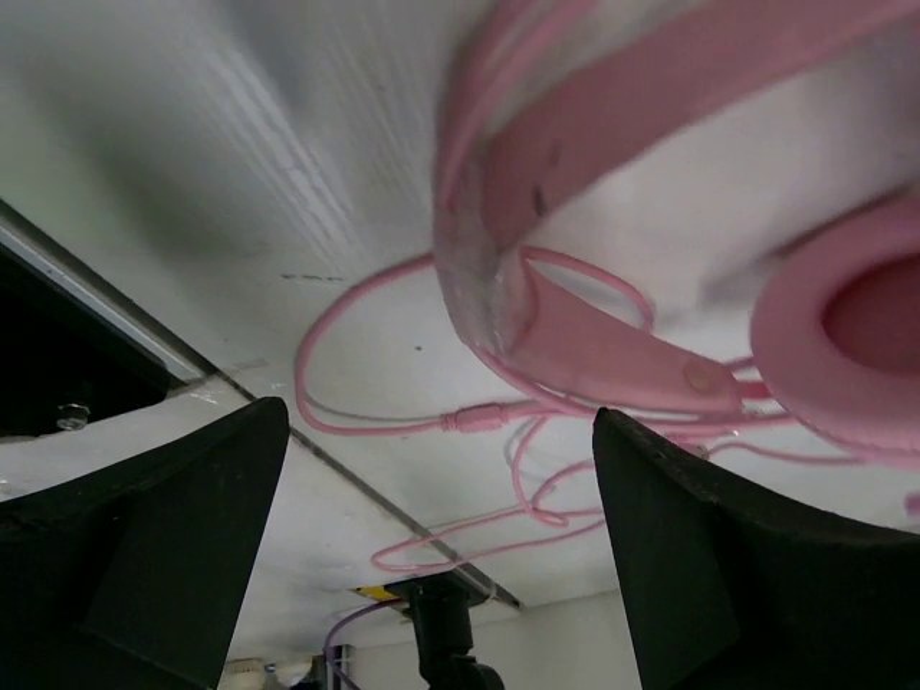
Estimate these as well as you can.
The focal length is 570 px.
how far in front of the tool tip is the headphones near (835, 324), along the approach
5.6 centimeters
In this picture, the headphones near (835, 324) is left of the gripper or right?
right
